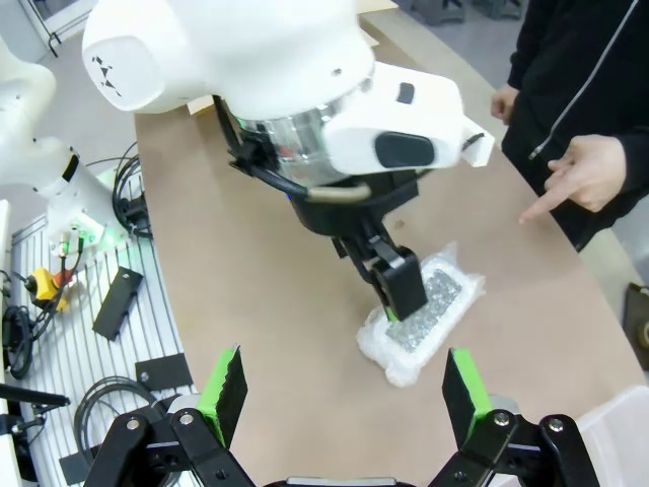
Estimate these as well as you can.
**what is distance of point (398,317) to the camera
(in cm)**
26.5 centimeters

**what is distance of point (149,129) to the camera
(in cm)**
67.2 centimeters

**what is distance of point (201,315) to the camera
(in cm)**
49.6 centimeters

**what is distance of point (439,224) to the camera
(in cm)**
52.6 centimeters

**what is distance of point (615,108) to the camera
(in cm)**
40.4 centimeters

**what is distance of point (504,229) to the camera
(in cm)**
51.4 centimeters

